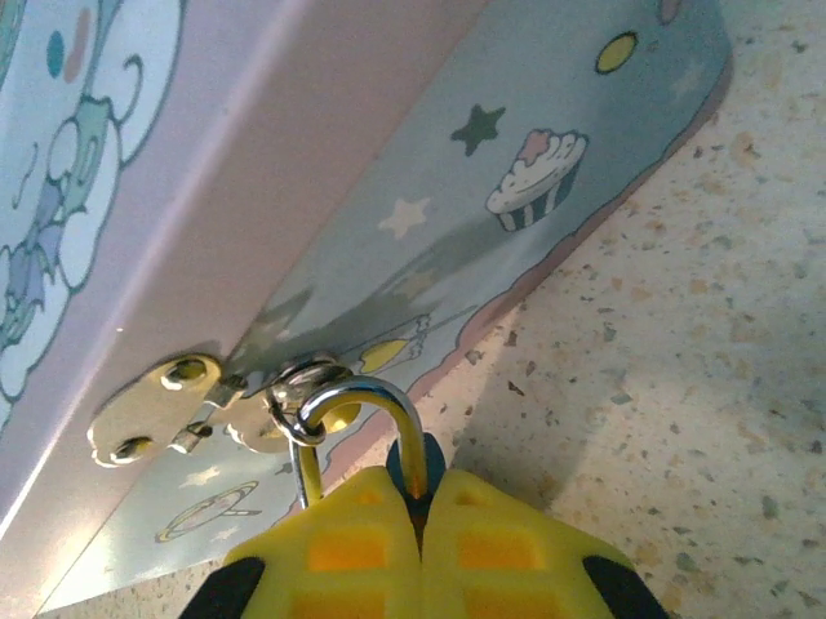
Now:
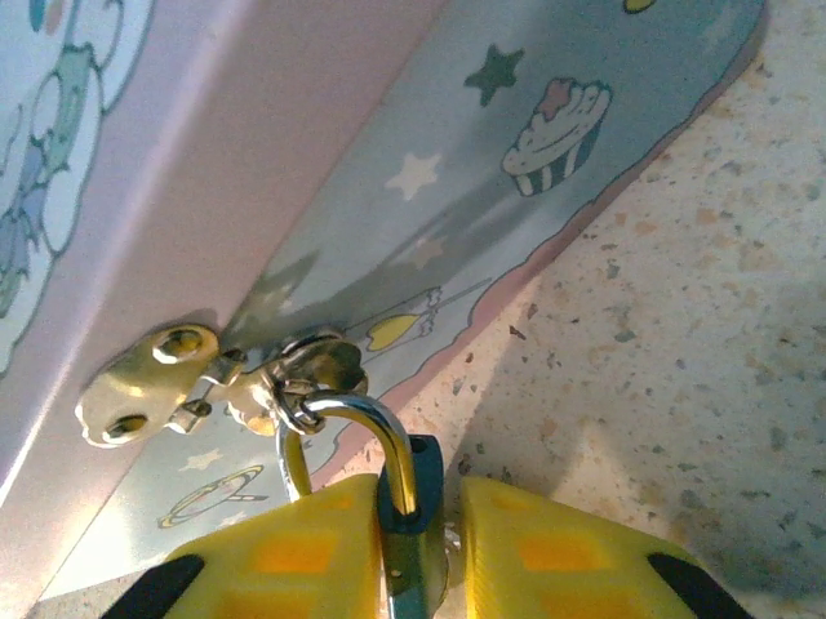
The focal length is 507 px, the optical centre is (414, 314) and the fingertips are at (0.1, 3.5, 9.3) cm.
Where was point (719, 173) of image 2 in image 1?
[710, 243]
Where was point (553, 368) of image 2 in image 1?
[550, 424]
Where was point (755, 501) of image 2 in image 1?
[748, 566]
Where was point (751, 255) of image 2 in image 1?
[742, 328]
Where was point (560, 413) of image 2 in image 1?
[557, 468]
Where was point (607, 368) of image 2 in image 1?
[603, 428]
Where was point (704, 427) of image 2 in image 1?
[698, 492]
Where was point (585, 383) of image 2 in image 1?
[582, 442]
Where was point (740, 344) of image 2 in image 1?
[732, 413]
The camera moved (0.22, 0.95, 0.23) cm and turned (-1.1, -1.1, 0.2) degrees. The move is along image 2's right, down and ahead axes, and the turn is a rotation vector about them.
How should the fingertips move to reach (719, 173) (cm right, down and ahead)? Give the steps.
Same point in image 1: (710, 243)
Lens distortion: small
Without the rotation = (710, 243) rotated by (1.1, 1.1, -0.2) degrees = (724, 231)
Parallax in y = 231 - 173 = 58 px
Pixels from centre = 231 - 314 = -83 px
Depth = (focal length * move down - pixels from centre * move ahead) / parallax = (507 * 0.95 - (-83) * 0.23) / 58 = (481.65 - (-19.09)) / 58 = 500.74 / 58 = 8.6 cm
Right of the camera = (x - centre x) * depth / focal length = (719 - 414) * 8.6 / 507 = 5.2 cm
Down from the camera = (y - centre y) * depth / focal length = (173 - 314) * 8.6 / 507 = -2.4 cm
Offset = (right, down, depth) - fingertips = (5.2, -2.4, 8.6) - (0.1, 3.5, 9.3) = (5.1, -5.9, -0.7) cm
Between the fingers? no
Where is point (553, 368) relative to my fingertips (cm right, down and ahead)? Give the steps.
Same point in image 1: (550, 424)
Lens distortion: small
Without the rotation = (550, 424) rotated by (1.1, 1.1, -0.2) degrees = (560, 414)
Parallax in y = 414 - 368 = 46 px
Pixels from centre = 414 - 314 = 100 px
Depth = (focal length * move down - pixels from centre * move ahead) / parallax = (507 * 0.95 - 100 * 0.23) / 46 = (481.65 - 23) / 46 = 458.65 / 46 = 10.0 cm
Right of the camera = (x - centre x) * depth / focal length = (553 - 414) * 10.0 / 507 = 2.7 cm
Down from the camera = (y - centre y) * depth / focal length = (368 - 314) * 10.0 / 507 = 1.1 cm
Offset = (right, down, depth) - fingertips = (2.7, 1.1, 10.0) - (0.1, 3.5, 9.3) = (2.6, -2.4, 0.7) cm
Between the fingers? no
